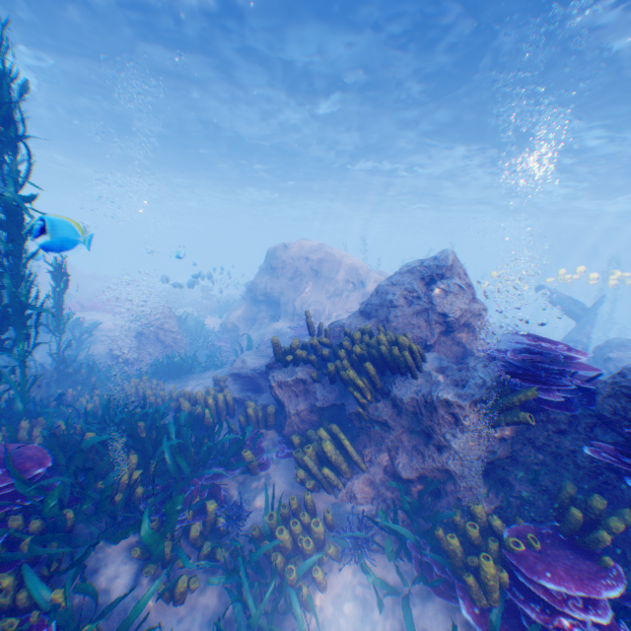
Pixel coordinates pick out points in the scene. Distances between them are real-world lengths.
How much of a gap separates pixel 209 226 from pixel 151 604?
262 ft

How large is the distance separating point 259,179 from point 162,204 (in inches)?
1101

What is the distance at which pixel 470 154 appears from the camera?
21.0m

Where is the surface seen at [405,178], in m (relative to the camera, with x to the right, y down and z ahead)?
(7.81, -11.81, 27.30)

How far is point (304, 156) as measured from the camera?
24.1 metres

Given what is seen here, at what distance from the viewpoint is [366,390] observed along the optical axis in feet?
16.4

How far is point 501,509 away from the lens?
4.11 meters

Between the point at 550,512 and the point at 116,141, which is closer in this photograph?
the point at 550,512

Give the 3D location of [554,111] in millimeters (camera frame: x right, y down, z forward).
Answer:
(11539, -9826, 15227)

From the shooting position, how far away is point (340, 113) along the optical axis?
17.2 m

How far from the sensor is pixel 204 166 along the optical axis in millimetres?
28828

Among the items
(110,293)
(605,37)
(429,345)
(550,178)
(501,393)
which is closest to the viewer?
(501,393)

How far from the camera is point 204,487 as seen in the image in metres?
5.12

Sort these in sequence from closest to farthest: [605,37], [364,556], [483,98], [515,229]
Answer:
[364,556]
[605,37]
[483,98]
[515,229]

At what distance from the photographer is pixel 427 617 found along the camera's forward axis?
11.3ft

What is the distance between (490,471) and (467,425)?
2.37 feet

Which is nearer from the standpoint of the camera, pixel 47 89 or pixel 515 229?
pixel 47 89

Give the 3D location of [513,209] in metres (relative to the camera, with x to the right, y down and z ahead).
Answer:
(21.50, -11.53, 34.31)

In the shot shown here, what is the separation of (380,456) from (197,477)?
120 inches

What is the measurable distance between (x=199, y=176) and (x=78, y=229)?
33.4 meters

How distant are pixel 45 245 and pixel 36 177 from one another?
5210 cm

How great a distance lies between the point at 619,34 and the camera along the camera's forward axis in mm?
10430

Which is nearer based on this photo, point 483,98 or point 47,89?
point 483,98
